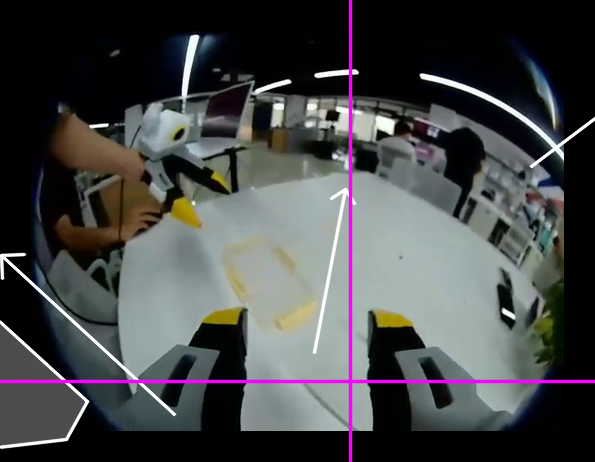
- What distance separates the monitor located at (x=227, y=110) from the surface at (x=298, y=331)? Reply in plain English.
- A straight line from the monitor located at (x=227, y=110) to the surface at (x=298, y=331) would be 72 cm long.
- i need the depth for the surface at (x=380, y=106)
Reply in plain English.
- The surface at (x=380, y=106) has a depth from the camera of 394 cm.
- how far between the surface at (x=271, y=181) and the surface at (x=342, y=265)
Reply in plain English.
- Measured in 3D, the distance from the surface at (x=271, y=181) to the surface at (x=342, y=265) is 277 cm.
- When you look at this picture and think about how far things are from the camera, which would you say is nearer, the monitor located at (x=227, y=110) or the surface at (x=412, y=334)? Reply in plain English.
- When the monitor located at (x=227, y=110) and the surface at (x=412, y=334) are compared by distance to the camera, the closer is the surface at (x=412, y=334).
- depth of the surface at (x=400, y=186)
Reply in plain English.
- The surface at (x=400, y=186) has a depth from the camera of 89 cm.
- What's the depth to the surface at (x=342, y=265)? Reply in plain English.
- From the viewpoint of this photo, the surface at (x=342, y=265) is 34 cm away.
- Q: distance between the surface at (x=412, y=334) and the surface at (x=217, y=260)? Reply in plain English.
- The straight-line distance between the surface at (x=412, y=334) and the surface at (x=217, y=260) is 33 cm.
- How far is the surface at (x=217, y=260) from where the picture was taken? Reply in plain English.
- From where the picture was taken, the surface at (x=217, y=260) is about 31 cm away.
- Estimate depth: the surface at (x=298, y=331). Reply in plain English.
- The surface at (x=298, y=331) has a depth from the camera of 22 cm.
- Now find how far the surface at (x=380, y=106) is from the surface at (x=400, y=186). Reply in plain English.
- Straight-line distance, the surface at (x=400, y=186) to the surface at (x=380, y=106): 499 cm.
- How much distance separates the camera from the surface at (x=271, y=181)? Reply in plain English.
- The depth of the surface at (x=271, y=181) is 287 cm.
